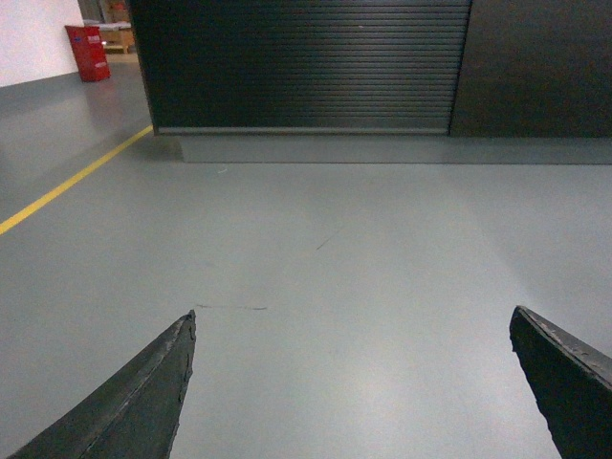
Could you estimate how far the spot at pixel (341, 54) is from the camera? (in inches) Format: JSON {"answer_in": 62.2}
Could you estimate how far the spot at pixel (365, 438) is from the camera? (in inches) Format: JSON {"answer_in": 27.3}
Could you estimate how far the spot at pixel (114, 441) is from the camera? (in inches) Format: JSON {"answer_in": 2.6}
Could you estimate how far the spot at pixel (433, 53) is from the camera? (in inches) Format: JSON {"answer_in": 61.7}
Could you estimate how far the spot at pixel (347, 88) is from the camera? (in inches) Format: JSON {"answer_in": 64.2}
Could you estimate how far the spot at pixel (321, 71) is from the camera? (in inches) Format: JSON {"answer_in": 63.1}
